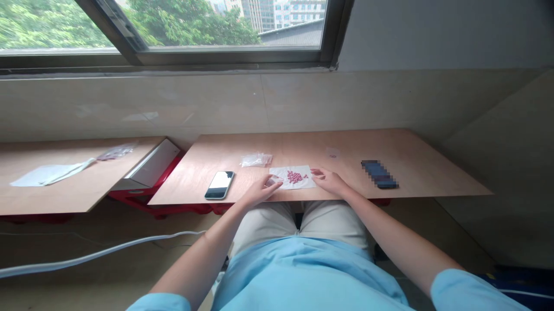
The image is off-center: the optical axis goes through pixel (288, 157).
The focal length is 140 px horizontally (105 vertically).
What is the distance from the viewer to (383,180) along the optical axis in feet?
1.795

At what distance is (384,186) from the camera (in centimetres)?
53.0

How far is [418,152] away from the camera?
2.123 ft

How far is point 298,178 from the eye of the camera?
56.2 centimetres

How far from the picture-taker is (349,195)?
1.280 feet

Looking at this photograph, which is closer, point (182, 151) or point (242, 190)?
point (242, 190)

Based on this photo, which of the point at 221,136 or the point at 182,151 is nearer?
the point at 221,136

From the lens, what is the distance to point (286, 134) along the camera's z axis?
31.15 inches

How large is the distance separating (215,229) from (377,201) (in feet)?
3.653

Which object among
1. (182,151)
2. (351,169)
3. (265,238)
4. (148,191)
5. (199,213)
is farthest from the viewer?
(199,213)

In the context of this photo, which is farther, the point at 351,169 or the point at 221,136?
the point at 221,136

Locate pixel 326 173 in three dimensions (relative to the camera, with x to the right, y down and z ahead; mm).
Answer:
(122, 68, 452)

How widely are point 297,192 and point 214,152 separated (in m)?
0.485

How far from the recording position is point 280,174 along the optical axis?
1.894 ft

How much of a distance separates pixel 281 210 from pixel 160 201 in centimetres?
43.3

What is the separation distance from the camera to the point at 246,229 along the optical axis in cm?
43.3

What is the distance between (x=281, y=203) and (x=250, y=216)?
133 mm

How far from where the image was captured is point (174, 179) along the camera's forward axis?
0.576 metres

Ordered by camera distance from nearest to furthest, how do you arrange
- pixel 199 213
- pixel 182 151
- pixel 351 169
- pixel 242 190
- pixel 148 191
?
pixel 242 190
pixel 351 169
pixel 148 191
pixel 182 151
pixel 199 213

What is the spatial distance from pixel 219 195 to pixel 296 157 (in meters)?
0.372

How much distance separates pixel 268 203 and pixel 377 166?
0.489 meters

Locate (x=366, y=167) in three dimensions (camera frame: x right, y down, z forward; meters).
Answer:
(0.330, 0.054, 0.596)

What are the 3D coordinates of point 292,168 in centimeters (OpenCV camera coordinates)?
(1.8, 6.4, 60.1)
